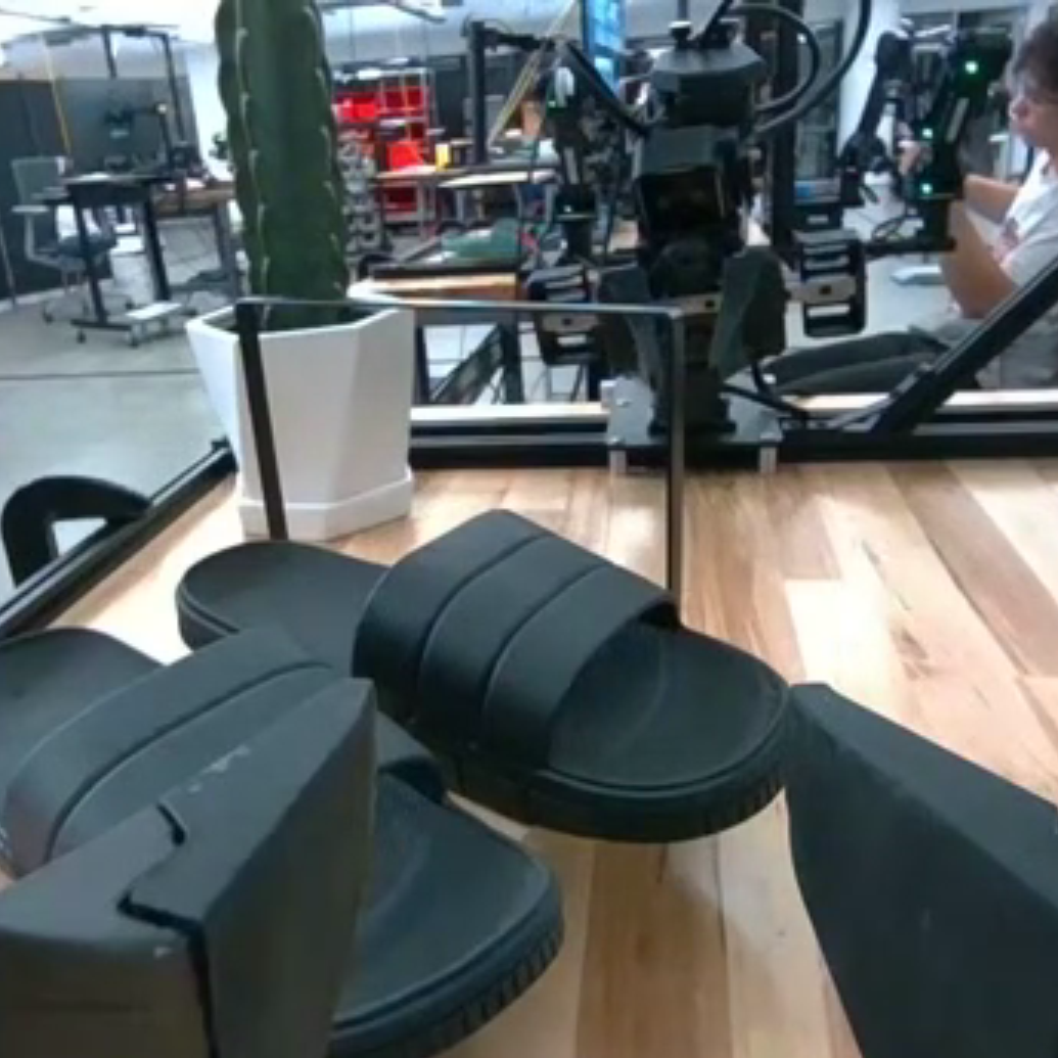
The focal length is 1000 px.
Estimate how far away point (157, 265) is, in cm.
576.2
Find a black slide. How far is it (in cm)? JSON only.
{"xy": [602, 722], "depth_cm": 30.6}
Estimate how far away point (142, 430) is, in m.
4.270
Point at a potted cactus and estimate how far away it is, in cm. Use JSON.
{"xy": [335, 357], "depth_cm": 60.8}
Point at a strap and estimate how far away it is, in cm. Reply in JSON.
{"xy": [167, 725], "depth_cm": 25.6}
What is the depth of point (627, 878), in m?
0.352
